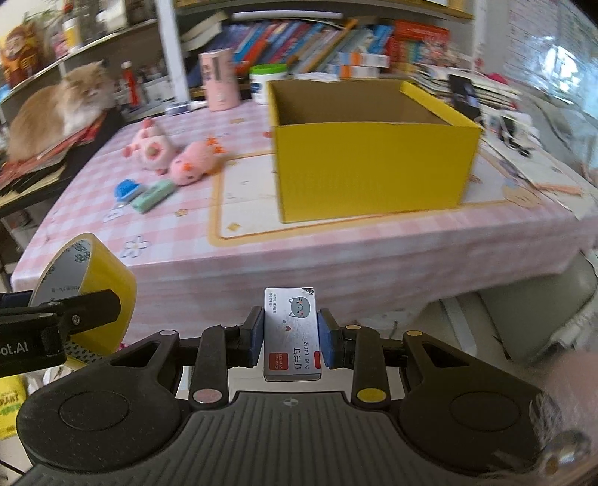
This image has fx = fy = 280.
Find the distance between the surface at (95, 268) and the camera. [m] The surface at (95, 268) sits about 0.118 m away.
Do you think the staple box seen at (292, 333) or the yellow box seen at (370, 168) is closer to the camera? The staple box is the nearer one.
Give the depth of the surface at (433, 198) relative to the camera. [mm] I'd say 316 mm.
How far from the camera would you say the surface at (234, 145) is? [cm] That's 48.6 cm.
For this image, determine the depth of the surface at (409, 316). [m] 0.979 m.
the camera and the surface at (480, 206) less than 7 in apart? No
